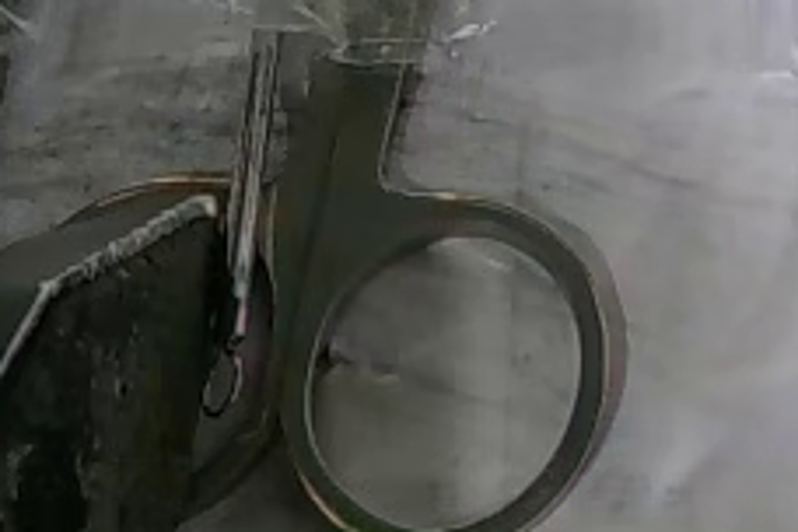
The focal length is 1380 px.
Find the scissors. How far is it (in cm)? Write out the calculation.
Position in the image: (337, 218)
Edges: (228, 192), (586, 238)
Apparent size = √((586 − 228)² + (238 − 192)²) = 361 px
True size ≈ 2.9 cm
Distance = focal length × true size ÷ apparent size = 1380 × 2.9 ÷ 361 = 11.1 cm
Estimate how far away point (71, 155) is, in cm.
11.1
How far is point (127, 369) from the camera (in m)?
0.078
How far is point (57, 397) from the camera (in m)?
0.069
